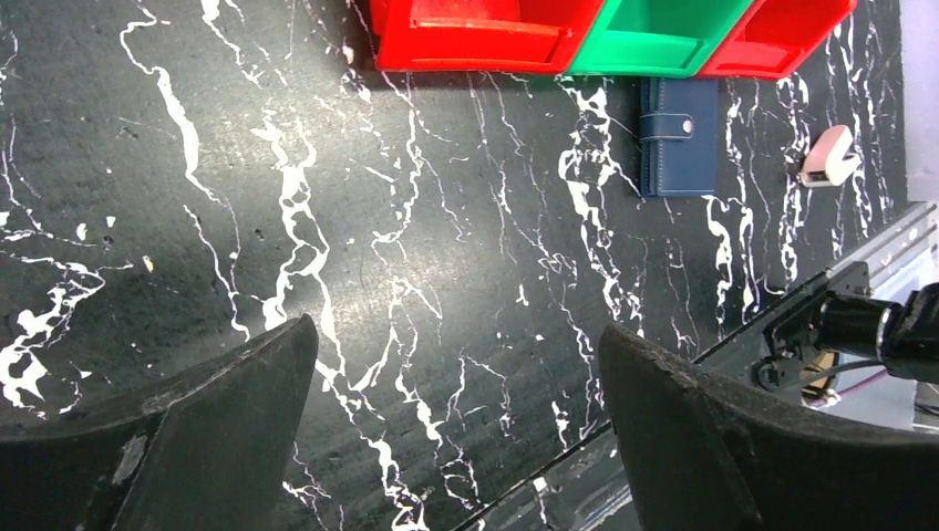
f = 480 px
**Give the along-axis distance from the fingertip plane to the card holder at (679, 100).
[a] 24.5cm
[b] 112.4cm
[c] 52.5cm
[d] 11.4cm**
a

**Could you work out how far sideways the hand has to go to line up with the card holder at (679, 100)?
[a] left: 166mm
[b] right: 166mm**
b

